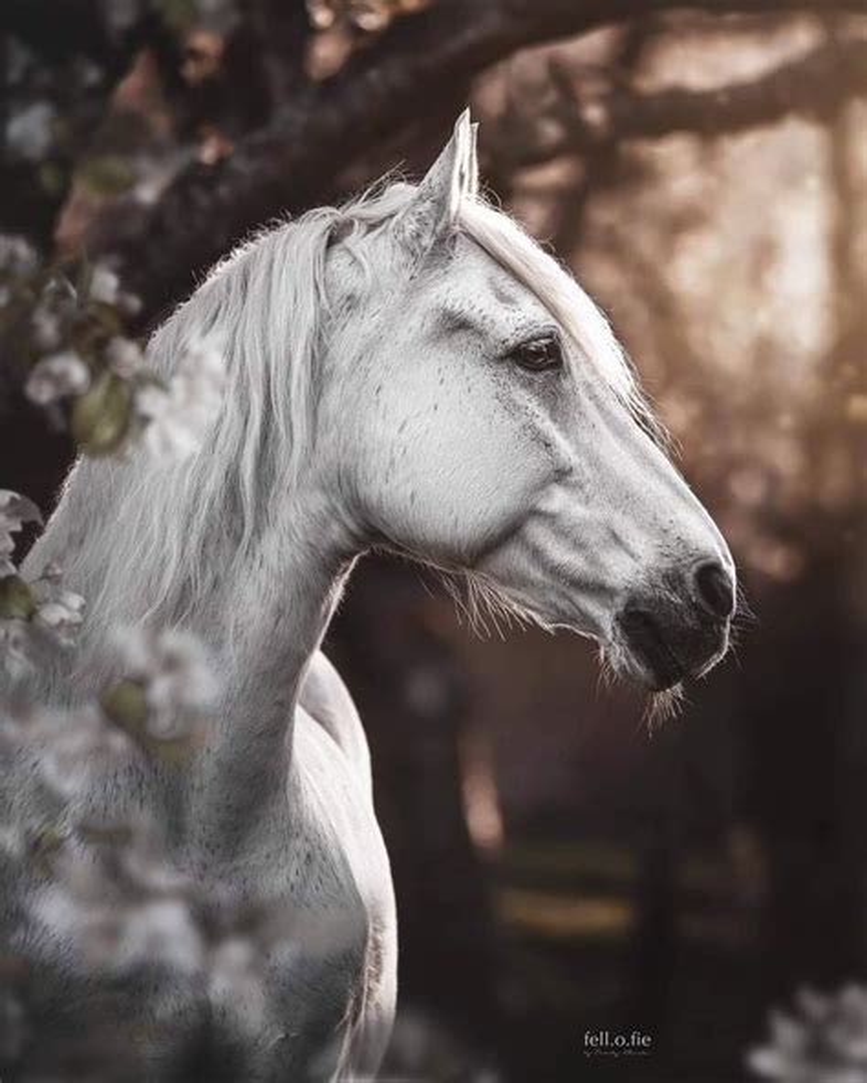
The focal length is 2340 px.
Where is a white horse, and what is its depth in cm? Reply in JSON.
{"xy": [331, 474], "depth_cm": 353.9}
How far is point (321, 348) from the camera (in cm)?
356.2
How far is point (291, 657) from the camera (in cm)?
356.2
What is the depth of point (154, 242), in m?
4.747
